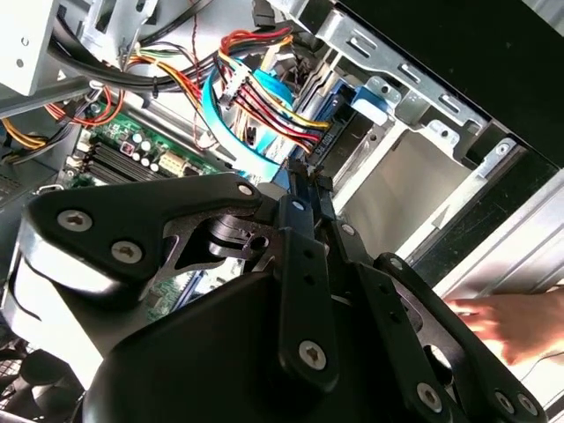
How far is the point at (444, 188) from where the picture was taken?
195 mm

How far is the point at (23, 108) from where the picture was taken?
209 mm

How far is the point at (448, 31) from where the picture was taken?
129 mm

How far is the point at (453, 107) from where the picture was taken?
147 mm

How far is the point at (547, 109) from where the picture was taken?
141 mm

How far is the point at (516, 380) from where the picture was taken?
91 mm

